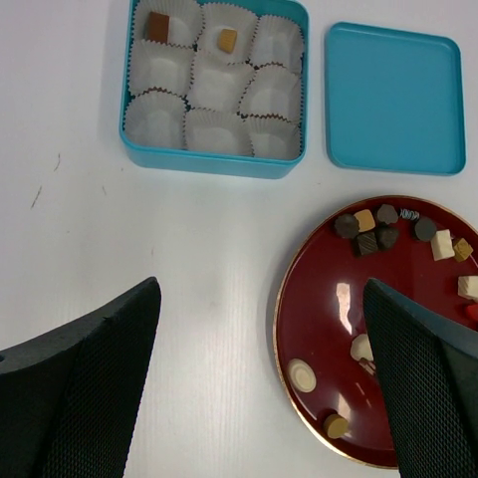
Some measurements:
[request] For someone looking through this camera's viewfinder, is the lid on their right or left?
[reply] right
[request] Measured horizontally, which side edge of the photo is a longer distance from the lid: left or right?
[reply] left
